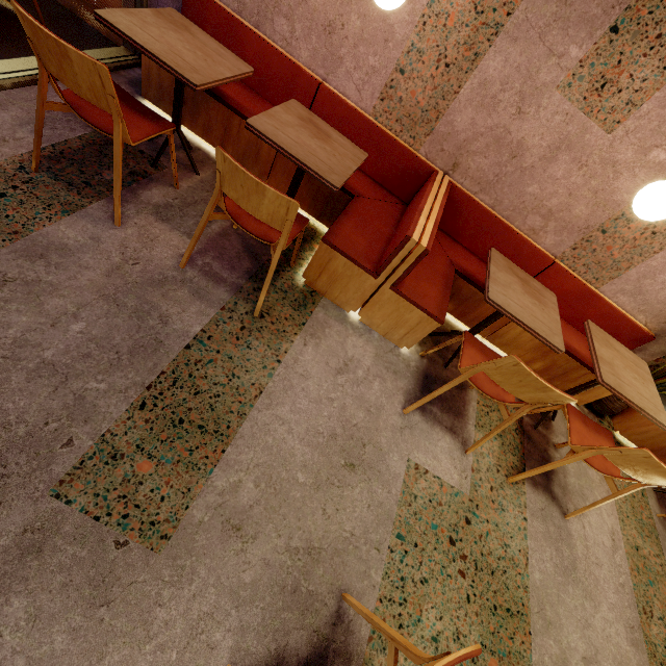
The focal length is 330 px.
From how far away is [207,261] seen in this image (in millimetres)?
2219

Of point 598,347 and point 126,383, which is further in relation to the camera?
point 598,347

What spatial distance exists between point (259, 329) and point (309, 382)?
46cm

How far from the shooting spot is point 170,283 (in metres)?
2.01

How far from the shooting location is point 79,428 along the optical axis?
1447 mm

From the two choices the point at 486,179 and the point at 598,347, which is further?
the point at 486,179

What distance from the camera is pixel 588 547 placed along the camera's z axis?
241cm

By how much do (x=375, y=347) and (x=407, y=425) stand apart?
0.60 meters

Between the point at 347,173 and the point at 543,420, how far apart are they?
8.38 feet

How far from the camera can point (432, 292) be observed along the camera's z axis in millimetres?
2418

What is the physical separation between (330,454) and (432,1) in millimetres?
2914

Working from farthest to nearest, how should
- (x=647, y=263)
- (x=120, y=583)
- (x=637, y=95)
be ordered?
(x=647, y=263) > (x=637, y=95) > (x=120, y=583)

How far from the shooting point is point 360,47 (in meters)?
2.43

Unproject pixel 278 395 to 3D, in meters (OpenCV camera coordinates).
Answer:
(-0.32, 0.37, 1.94)

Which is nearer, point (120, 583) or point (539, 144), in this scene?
point (120, 583)

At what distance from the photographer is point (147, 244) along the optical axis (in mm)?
2080

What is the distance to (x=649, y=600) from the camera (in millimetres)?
2410

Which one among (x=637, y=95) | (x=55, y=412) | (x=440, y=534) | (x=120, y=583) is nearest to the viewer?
(x=120, y=583)

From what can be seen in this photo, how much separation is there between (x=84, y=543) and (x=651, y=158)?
3.84m

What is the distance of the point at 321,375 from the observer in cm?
215

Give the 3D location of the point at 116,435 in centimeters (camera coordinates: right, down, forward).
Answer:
(-97, 46, 149)

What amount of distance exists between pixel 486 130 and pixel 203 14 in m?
2.34

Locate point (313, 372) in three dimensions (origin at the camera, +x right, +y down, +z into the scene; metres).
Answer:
(-0.12, 0.25, 2.14)
